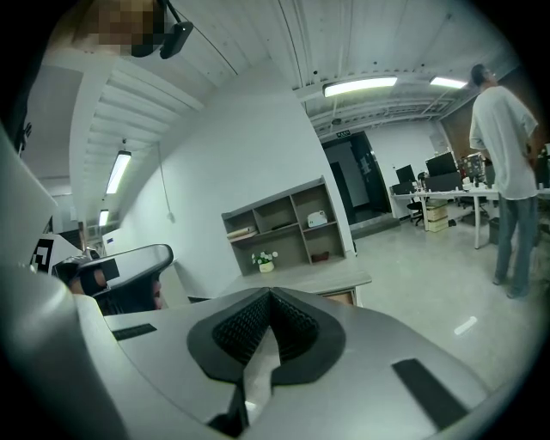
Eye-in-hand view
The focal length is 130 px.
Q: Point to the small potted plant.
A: (x=265, y=260)
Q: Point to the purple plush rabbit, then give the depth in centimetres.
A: Not visible
